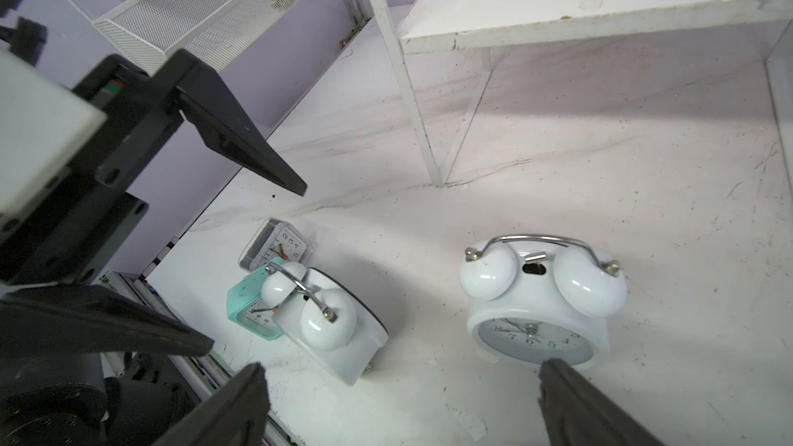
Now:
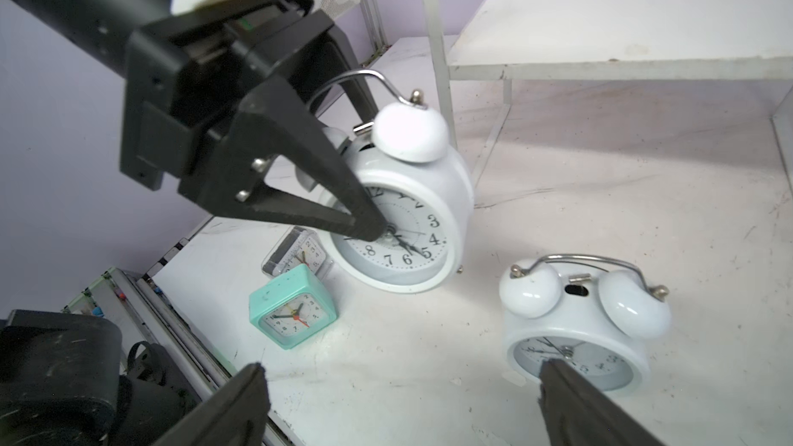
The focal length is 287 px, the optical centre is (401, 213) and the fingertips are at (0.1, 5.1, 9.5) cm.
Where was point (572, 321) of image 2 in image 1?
[529, 301]
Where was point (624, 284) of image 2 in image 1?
[578, 261]
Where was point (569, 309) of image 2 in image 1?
[525, 289]
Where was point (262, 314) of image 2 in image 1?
[239, 309]
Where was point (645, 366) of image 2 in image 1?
[605, 341]
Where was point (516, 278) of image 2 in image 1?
[471, 261]
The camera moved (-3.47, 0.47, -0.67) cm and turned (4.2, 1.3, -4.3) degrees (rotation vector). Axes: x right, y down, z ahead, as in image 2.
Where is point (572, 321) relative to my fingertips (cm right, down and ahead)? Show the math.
Same point in image 1: (529, 301)
Lens distortion: small
Without the rotation = (529, 301) rotated by (-4.2, -1.3, 4.3) degrees = (517, 333)
Parallax in x = 517 - 572 = -55 px
Pixels from centre = 517 - 401 = 116 px
Depth = (focal length × move right - pixels from centre × move ahead) / parallax = (287 × (-3.47) - 116 × (-0.67)) / (-55) = (-995.89 - (-77.72)) / (-55) = -918.17 / (-55) = 16.7 cm
Right of the camera ≈ 10.0 cm
Down from the camera ≈ 5.9 cm
From the fingertips = (right, down, depth) - fingertips = (10.0, 5.9, 16.7) - (0.1, 5.1, 9.5) = (9.9, 0.8, 7.2) cm
Is that point where the fingertips would close? no
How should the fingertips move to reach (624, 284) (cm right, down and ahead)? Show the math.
Same point in image 1: (578, 261)
Lens distortion: small
Without the rotation = (578, 261) rotated by (-4.2, -1.3, 4.3) degrees = (567, 295)
Parallax in x = 567 - 624 = -57 px
Pixels from centre = 567 - 401 = 166 px
Depth = (focal length × move right - pixels from centre × move ahead) / parallax = (287 × (-3.47) - 166 × (-0.67)) / (-57) = (-995.89 - (-111.22)) / (-57) = -884.67 / (-57) = 15.5 cm
Right of the camera ≈ 12.1 cm
Down from the camera ≈ 3.6 cm
From the fingertips = (right, down, depth) - fingertips = (12.1, 3.6, 15.5) - (0.1, 5.1, 9.5) = (12.0, -1.5, 6.0) cm
Is that point where the fingertips would close? no
